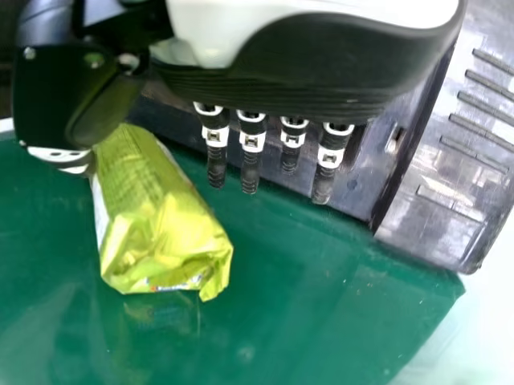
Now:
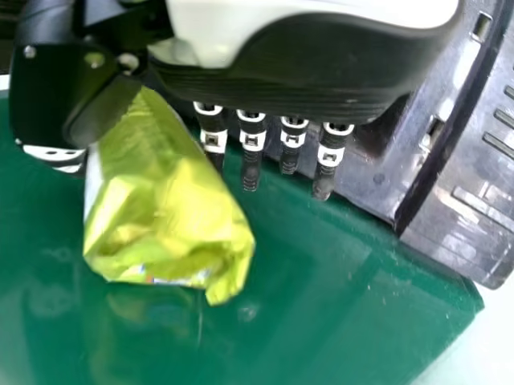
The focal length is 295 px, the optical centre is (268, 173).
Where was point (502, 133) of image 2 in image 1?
[458, 135]
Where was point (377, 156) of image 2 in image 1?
[348, 165]
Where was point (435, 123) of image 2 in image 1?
[400, 129]
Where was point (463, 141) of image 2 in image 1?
[423, 145]
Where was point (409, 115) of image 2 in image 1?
[374, 125]
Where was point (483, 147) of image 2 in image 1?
[441, 148]
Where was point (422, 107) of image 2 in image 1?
[385, 118]
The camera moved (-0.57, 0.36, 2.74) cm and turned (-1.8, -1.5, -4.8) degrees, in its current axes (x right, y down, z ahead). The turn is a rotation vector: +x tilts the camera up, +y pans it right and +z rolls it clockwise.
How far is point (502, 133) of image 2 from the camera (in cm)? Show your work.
Same point in image 1: (458, 135)
Lens distortion: too large to triangulate
Depth by eye: about 13.9 cm
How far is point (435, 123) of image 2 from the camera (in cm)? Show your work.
Same point in image 1: (400, 129)
Lens distortion: too large to triangulate
Depth by eye: about 17.4 cm
